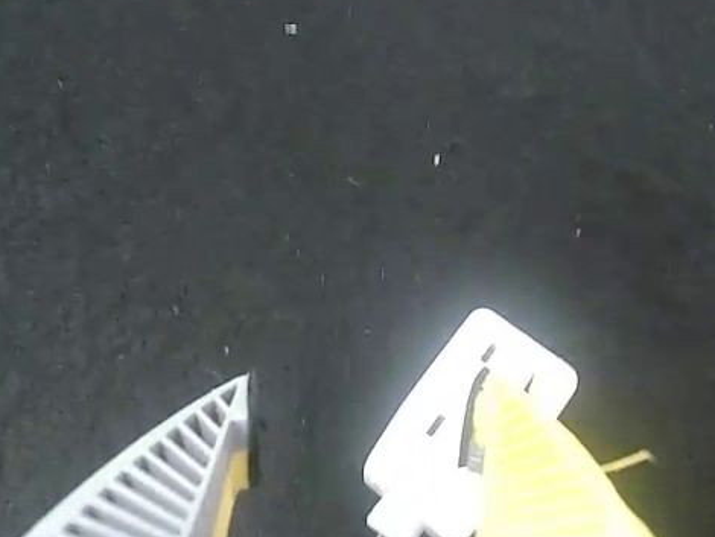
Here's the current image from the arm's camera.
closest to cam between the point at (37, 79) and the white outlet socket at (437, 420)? the white outlet socket at (437, 420)
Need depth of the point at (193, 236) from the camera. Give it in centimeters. 20 centimeters
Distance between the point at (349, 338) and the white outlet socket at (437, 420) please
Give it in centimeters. 4 centimeters
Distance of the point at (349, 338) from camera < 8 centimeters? no
